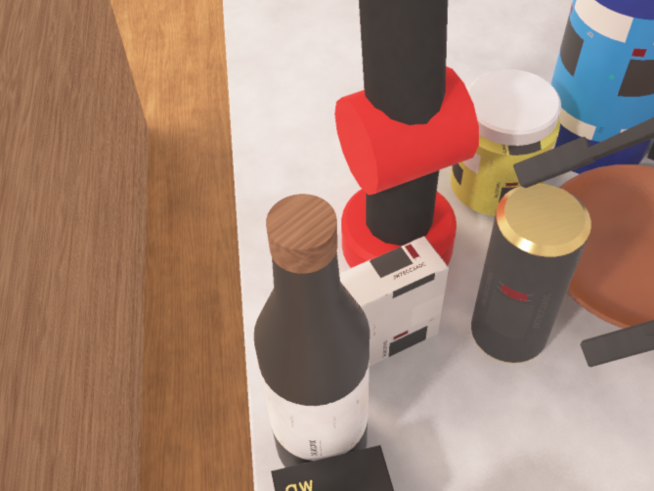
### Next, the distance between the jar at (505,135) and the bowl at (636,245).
141 millimetres.

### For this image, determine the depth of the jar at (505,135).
543 millimetres.

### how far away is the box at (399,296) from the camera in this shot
486 millimetres.

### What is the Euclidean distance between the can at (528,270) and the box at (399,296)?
81 millimetres.

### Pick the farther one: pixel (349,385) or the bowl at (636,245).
The bowl at (636,245).

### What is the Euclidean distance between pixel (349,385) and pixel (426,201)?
176 millimetres.

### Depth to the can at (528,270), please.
449 millimetres.

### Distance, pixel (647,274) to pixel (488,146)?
152 millimetres.

